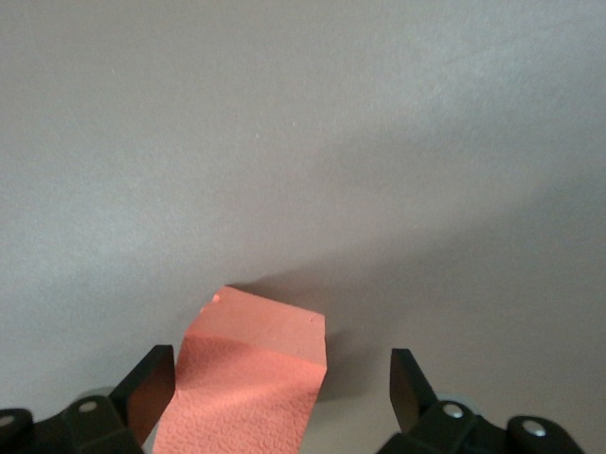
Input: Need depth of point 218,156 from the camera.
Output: Close to 19.3 cm.
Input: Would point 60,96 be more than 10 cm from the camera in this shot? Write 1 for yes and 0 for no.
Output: 1
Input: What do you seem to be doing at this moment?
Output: I seem to be positioning my open gripper around an object to grasp it, or I may have just released it.
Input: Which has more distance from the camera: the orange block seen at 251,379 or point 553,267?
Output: Point 553,267.
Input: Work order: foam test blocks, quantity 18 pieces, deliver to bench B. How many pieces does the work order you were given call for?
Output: 18 pieces
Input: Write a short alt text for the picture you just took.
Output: Coral-coloured block between black gripper fingers
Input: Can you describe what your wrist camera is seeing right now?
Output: An orange-pink object with a textured face sits at the bottom of the view, between two black gripper fingers. The rest of the scene is a plain grey surface with soft shadows falling across it.
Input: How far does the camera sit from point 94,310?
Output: Close to 20.7 cm.
